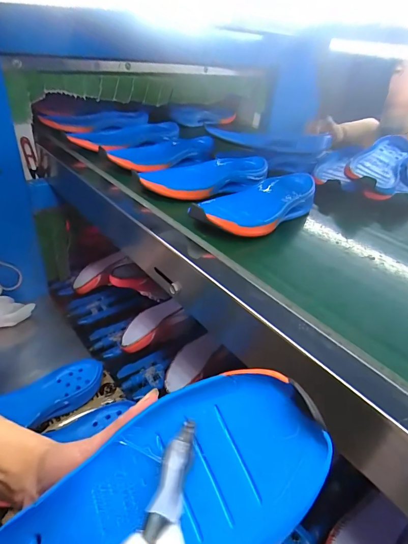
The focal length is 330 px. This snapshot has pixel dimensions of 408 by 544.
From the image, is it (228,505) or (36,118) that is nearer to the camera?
(228,505)

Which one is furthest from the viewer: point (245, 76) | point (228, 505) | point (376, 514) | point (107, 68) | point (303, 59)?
point (245, 76)

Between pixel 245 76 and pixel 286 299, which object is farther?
pixel 245 76

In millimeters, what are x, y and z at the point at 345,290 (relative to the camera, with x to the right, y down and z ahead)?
(165, 22, 386)

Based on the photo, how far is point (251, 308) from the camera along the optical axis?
35.6 cm

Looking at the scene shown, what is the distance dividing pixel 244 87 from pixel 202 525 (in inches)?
42.44

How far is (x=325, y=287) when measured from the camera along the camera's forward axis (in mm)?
392

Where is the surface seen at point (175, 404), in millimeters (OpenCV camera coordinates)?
(-20, 93, 233)

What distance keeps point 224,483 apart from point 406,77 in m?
1.17

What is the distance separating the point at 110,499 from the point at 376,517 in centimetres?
49.7

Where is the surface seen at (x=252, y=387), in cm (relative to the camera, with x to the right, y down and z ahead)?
(3.1, 7.4, 21.2)

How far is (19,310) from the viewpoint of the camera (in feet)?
2.53

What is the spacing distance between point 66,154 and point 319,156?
539mm

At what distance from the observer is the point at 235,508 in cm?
19.0

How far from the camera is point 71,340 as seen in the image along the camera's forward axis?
0.85m

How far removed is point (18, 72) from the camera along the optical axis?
662 mm

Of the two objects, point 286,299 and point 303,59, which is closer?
point 286,299

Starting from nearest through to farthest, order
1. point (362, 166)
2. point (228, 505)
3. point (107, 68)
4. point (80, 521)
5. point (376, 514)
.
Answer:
1. point (228, 505)
2. point (80, 521)
3. point (376, 514)
4. point (362, 166)
5. point (107, 68)

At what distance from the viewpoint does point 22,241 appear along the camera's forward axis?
0.83 meters

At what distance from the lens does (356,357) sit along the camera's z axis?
31.3 cm

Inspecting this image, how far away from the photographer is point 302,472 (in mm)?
181

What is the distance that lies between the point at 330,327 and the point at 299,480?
19.7cm

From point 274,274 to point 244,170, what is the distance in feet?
0.93
